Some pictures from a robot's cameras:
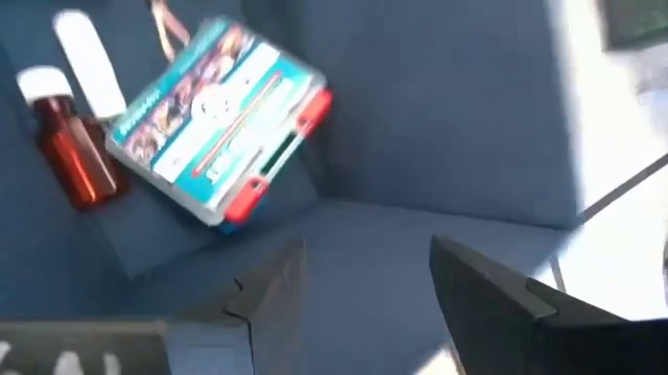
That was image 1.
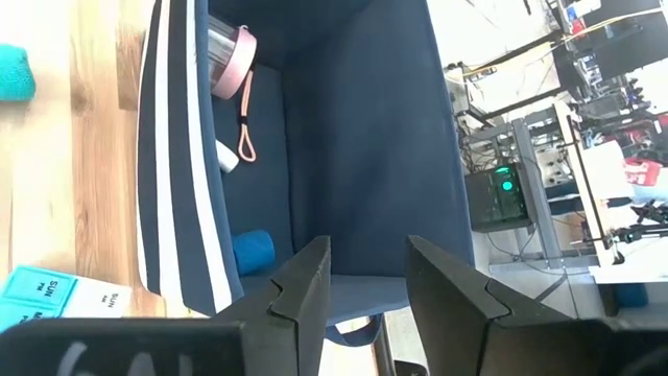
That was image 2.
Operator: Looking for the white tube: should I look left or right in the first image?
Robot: left
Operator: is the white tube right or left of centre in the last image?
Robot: left
